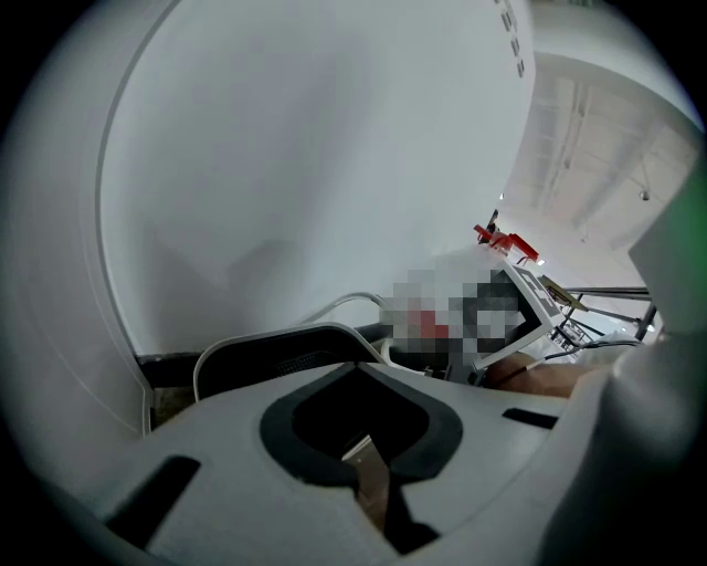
Which sits closer to the camera, point [208, 318] or point [200, 272], in this frame?
Point [200, 272] is the nearer one.
How far away from the viewer does point [298, 164] sit (centimetres)?
17 cm from the camera.
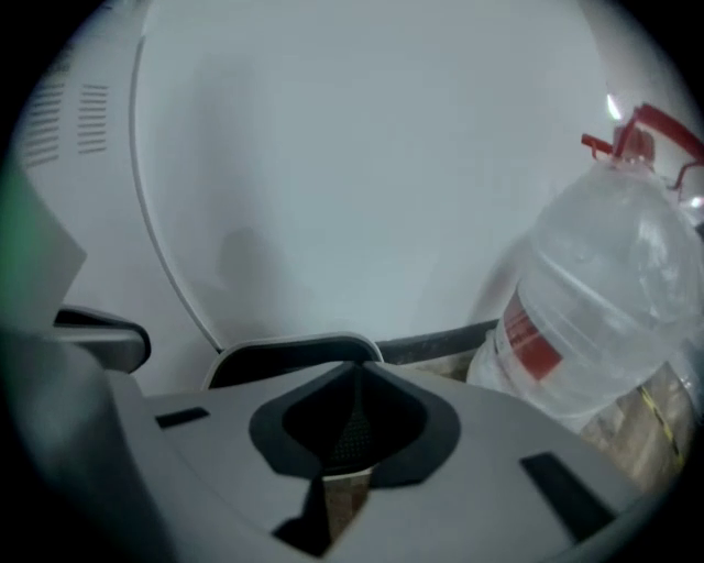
Which sits closer to the camera, point [344, 132] or point [286, 324], in this frame?
Point [344, 132] is the nearer one.
How far away from the viewer does point [252, 318] sit (centimetres)?
29 cm from the camera.
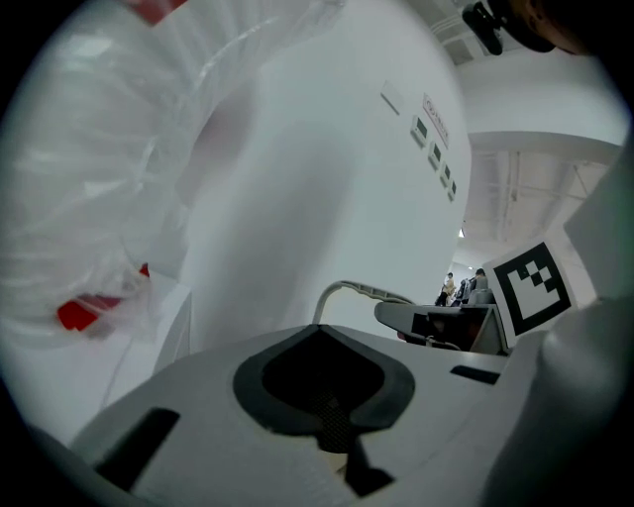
Which sits closer to the camera, point [267, 137] or point [246, 329], in this frame?
Point [267, 137] is the nearer one.
How far away from the viewer does point [183, 279] sit (centimetres)?
20 cm from the camera.
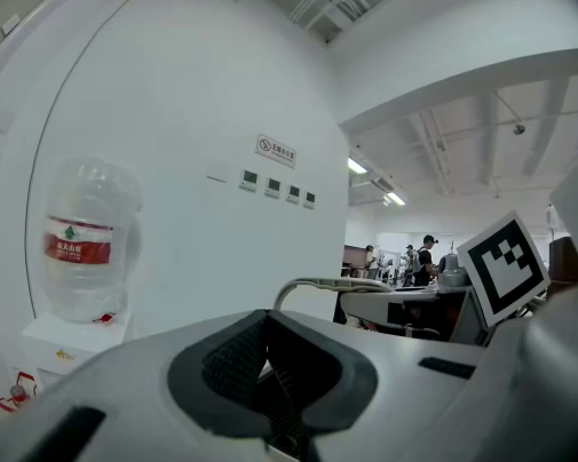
Which sits closer to the camera, point [234, 238] or point [329, 205], in this frame?
Point [234, 238] is the nearer one.
How far away from the viewer does point [164, 78] sit (centimetres)?
50 cm from the camera.
